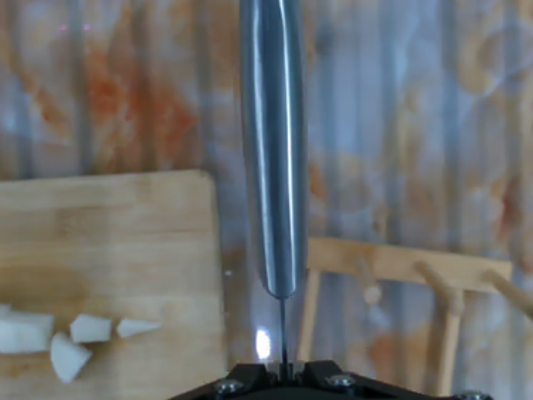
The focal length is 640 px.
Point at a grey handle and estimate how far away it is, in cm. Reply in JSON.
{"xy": [271, 9], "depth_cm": 16.1}
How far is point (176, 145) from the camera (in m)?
0.43
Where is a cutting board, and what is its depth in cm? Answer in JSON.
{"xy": [96, 245], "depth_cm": 41.8}
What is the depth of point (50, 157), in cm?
43.0
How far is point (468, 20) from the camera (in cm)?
41.8
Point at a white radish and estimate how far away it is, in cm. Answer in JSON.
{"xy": [71, 353], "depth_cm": 40.8}
